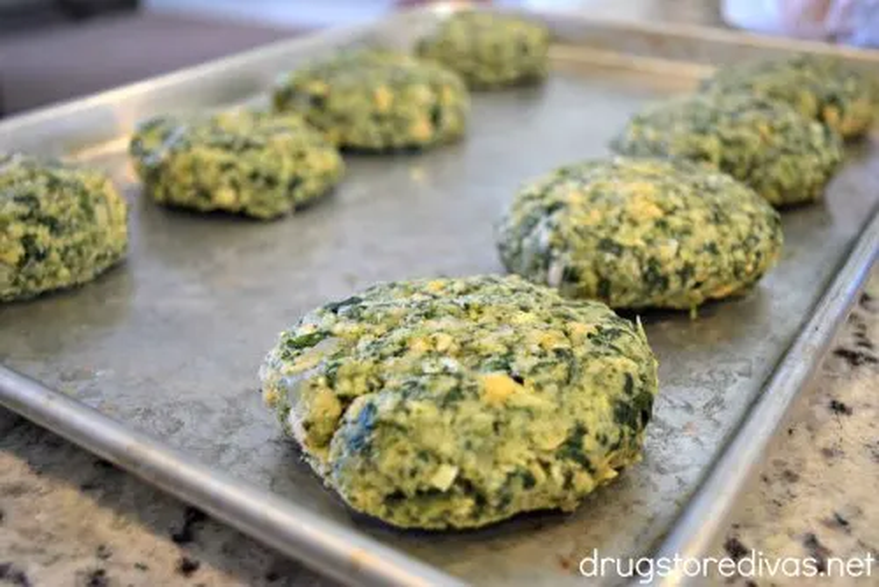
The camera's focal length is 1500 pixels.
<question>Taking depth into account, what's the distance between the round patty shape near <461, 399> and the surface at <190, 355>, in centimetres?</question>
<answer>11.1 cm</answer>
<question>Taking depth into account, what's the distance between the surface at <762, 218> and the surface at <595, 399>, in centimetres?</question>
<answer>12.9 cm</answer>
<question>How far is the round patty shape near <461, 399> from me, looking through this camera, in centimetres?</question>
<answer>32.9 cm</answer>
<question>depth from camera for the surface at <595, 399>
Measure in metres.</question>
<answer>0.338 m</answer>
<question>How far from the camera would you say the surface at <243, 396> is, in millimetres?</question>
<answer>388 mm</answer>
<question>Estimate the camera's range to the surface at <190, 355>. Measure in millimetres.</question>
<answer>412 mm</answer>
